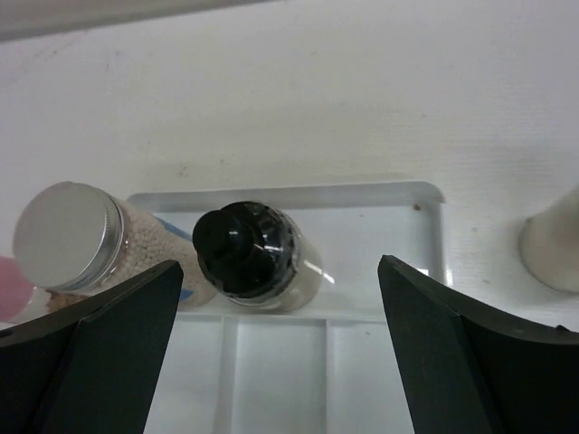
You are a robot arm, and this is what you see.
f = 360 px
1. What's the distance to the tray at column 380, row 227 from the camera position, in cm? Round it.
30cm
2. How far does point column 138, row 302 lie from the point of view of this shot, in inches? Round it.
4in
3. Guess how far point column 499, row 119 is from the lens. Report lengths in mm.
303mm
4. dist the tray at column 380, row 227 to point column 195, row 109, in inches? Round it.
9in
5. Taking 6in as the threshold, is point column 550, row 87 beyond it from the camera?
Yes
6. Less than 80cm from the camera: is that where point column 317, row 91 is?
Yes
